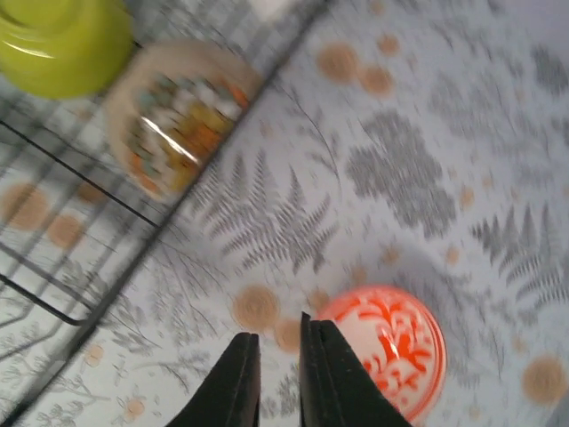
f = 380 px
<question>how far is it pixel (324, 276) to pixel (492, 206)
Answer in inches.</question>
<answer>approx 7.1 inches</answer>
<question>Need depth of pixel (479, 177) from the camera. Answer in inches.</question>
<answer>Depth: 14.9 inches.</answer>
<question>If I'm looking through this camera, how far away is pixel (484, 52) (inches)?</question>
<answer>Depth: 15.2 inches.</answer>
